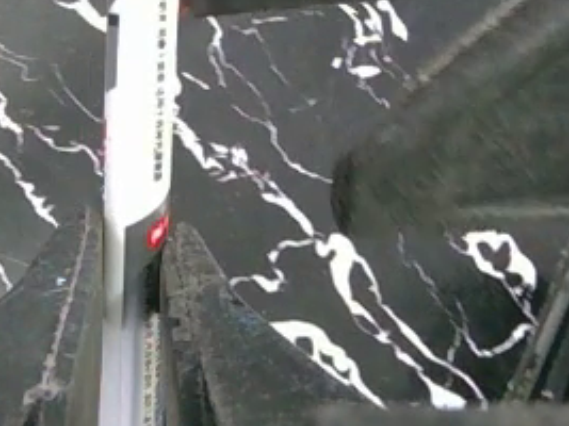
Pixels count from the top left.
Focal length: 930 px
### Please determine how far apart pixel (x=342, y=113) and the slim white pen at (x=143, y=18) are. I need it in centimeters. No need to be exact.
roughly 28 cm

### What's the camera depth reading for the slim white pen at (x=143, y=18) (centimeters)? No need to be exact.
roughly 13 cm

### what is distance of pixel (x=216, y=169) to the camera
I need it in centimeters. No need to be exact.
roughly 35 cm

